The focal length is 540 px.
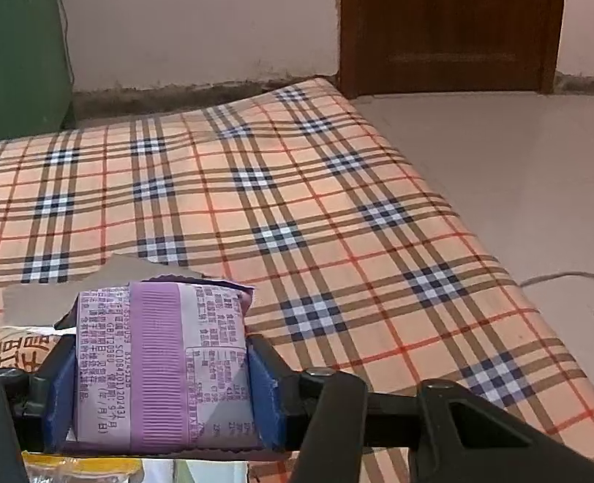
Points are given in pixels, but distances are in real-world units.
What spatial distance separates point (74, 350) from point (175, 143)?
1.624 ft

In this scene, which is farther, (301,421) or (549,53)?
(549,53)

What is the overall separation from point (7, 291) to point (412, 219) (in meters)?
0.336

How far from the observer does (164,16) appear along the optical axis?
1477mm

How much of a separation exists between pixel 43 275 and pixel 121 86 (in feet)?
4.296

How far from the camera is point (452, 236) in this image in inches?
17.90

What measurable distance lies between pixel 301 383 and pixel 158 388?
0.037 meters

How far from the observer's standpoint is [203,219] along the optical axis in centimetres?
47.6

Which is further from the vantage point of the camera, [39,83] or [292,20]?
[292,20]

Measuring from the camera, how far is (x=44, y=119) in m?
1.185

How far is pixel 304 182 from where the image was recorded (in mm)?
531

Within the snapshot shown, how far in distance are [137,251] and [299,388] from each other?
0.357 m

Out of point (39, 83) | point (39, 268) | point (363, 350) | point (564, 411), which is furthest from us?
point (39, 83)

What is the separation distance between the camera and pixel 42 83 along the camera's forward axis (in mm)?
1152

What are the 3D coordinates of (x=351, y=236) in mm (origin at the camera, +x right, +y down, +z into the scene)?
(46, -4, 458)

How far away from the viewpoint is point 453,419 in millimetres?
81

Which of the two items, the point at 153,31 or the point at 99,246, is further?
the point at 153,31

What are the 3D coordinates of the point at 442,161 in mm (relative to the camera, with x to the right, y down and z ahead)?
(419, -217, 1495)

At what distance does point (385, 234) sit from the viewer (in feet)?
1.505

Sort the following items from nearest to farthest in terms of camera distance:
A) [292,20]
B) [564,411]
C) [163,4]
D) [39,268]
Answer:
1. [564,411]
2. [39,268]
3. [163,4]
4. [292,20]

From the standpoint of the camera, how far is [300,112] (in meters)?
0.669

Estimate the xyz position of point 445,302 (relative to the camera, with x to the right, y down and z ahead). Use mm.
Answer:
(111, 45, 390)

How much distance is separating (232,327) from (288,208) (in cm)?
36.7
